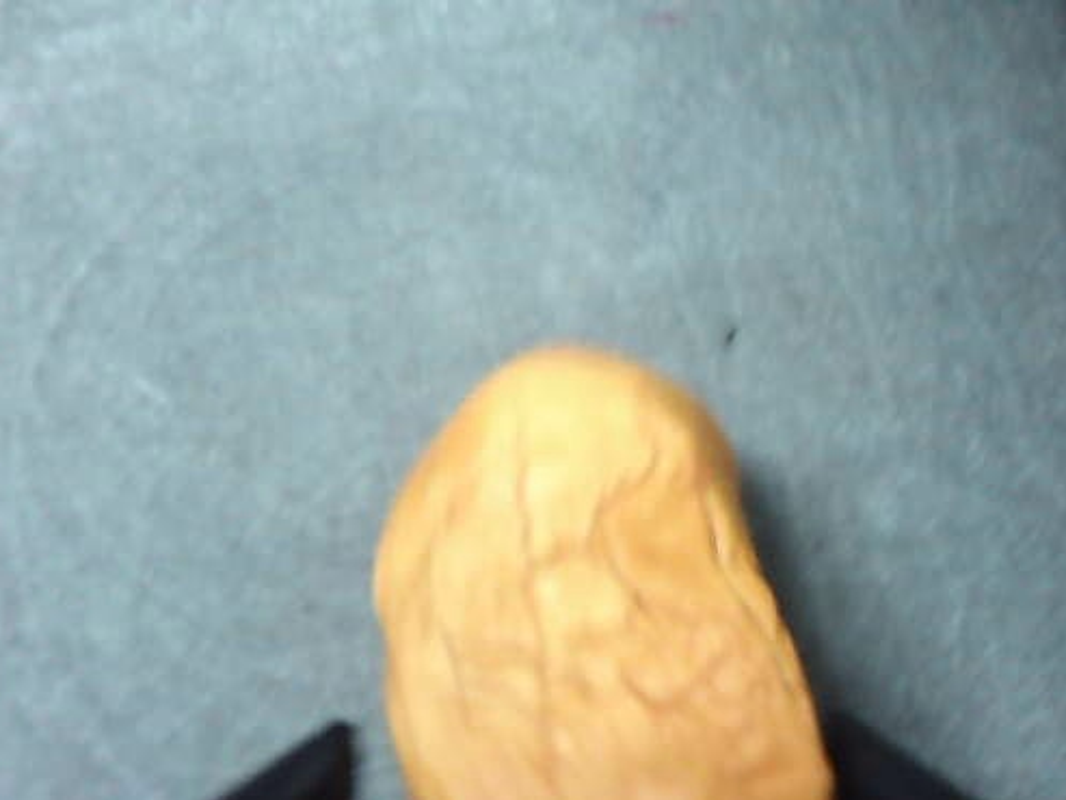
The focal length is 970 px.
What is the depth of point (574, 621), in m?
0.104
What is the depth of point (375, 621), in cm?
15.5
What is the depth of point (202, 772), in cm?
15.0
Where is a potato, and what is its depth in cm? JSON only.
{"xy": [600, 708], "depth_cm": 10.0}
